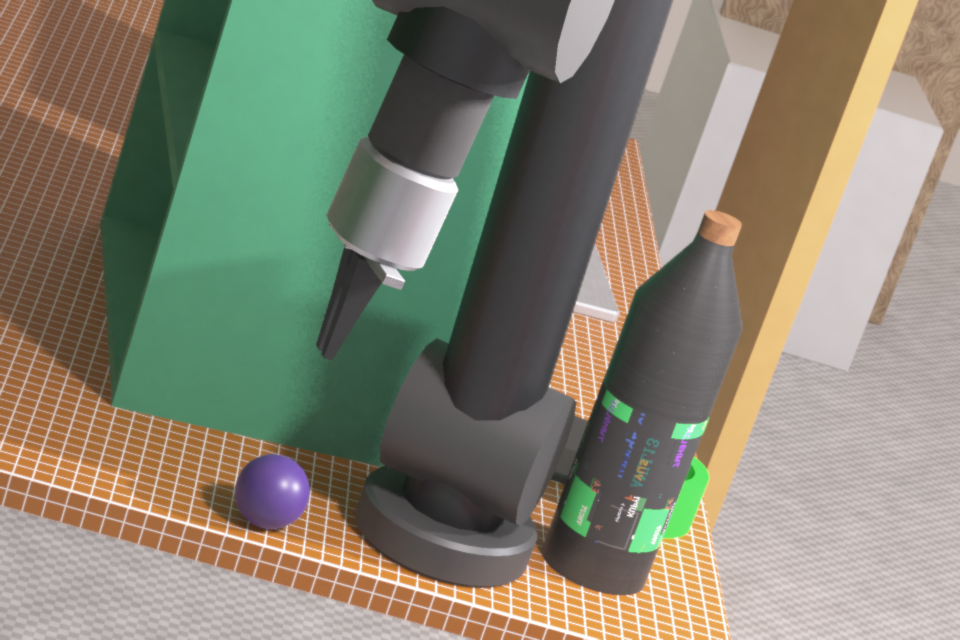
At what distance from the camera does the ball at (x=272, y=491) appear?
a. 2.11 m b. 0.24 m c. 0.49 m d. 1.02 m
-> a
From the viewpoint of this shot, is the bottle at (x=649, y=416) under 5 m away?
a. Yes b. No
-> a
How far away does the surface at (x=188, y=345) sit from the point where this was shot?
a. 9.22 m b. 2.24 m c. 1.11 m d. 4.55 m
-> b
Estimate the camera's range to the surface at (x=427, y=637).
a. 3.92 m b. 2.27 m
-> a
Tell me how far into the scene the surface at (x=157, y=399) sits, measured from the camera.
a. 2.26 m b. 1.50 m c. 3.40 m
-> a
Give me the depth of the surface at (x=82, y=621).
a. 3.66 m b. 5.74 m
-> a
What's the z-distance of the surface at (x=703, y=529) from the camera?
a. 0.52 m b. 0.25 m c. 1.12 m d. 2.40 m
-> d
